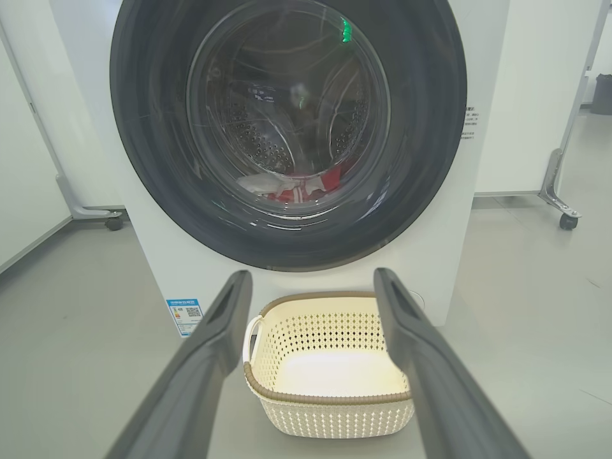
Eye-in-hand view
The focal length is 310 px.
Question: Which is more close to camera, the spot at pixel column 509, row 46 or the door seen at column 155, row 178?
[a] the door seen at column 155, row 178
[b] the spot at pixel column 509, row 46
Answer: [a] the door seen at column 155, row 178

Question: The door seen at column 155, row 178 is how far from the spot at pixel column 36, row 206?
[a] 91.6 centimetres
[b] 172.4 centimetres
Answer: [a] 91.6 centimetres

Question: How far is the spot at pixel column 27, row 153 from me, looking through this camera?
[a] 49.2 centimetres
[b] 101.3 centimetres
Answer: [b] 101.3 centimetres

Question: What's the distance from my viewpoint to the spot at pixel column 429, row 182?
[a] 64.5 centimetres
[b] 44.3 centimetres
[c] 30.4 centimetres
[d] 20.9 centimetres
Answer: [b] 44.3 centimetres

